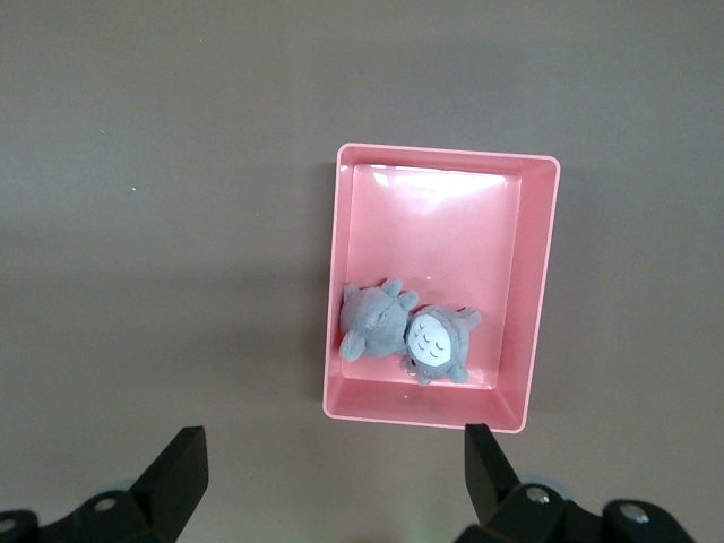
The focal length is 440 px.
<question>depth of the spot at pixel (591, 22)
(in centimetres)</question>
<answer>Around 52.8 cm.</answer>
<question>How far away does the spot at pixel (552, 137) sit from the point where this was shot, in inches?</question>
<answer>Estimated at 21.7 in.</answer>
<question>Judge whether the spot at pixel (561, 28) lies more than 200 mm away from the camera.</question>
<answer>Yep</answer>
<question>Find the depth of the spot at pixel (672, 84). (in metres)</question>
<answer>Close to 0.533 m.</answer>
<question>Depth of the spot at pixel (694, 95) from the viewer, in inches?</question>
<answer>Looks like 21.0 in.</answer>
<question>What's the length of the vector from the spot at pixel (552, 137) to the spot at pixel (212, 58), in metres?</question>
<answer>About 0.448 m.</answer>
